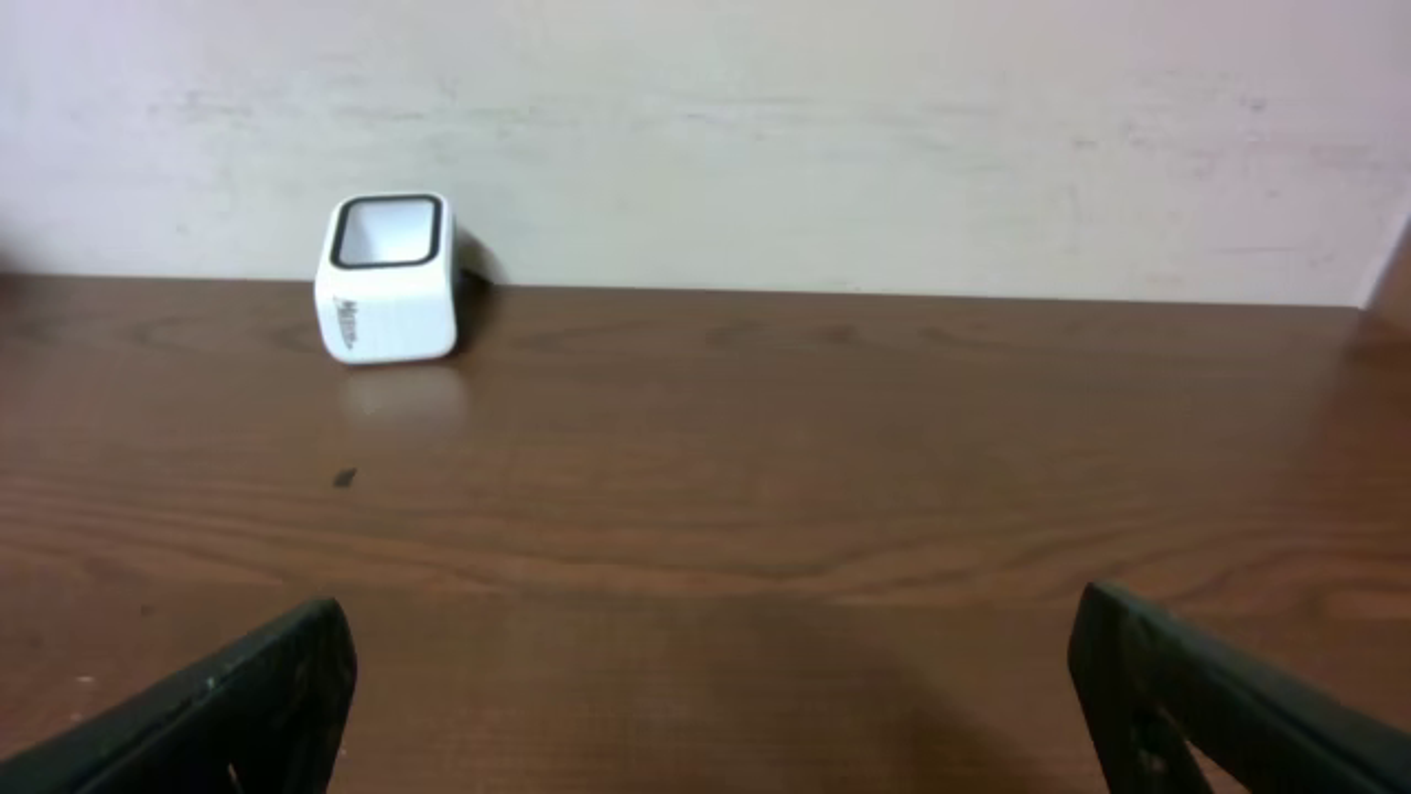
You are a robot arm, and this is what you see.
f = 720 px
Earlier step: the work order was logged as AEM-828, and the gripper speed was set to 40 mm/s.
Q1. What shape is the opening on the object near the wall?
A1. Roughly square with rounded corners

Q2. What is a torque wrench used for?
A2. A torque wrench is used to tighten a fastener to a specific torque.

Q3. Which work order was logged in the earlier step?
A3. The work order logged was AEM-828.

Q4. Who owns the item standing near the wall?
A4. The photo can't tell me who owns it.

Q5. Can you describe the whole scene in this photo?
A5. A small white object with a dark-rimmed opening sits on a brown wood-grain surface, near a pale, scuffed wall. Two dark gripper fingers reach in from the lower left and lower right corners. The rest of the surface is mostly empty.

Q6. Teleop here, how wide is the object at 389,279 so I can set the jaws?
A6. Approximately 8.6 cm

